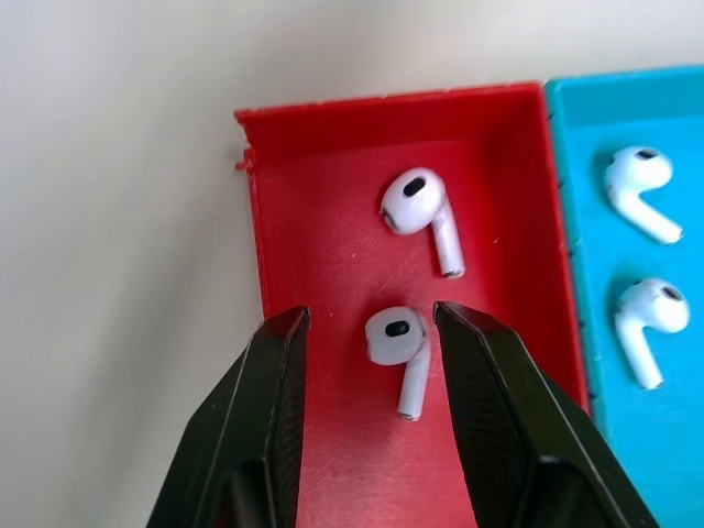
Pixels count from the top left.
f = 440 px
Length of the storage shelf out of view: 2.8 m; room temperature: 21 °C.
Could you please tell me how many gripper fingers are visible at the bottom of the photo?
Two gripper fingers.
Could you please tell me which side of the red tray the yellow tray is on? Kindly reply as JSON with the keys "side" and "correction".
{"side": "right", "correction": "The tray beside the red one is blue, not yellow."}
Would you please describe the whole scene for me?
A dark gripper reaches in from the bottom of the view over a red tray holding white earbuds. A blue tray beside it holds more white earbuds, and both trays rest on a pale, whitish surface.
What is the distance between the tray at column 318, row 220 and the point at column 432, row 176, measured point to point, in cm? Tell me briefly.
About 4.0 centimetres.
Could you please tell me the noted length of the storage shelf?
2.8 m.
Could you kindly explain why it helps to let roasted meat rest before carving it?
Resting lets the meat hold on to more of its juices when it is cut.
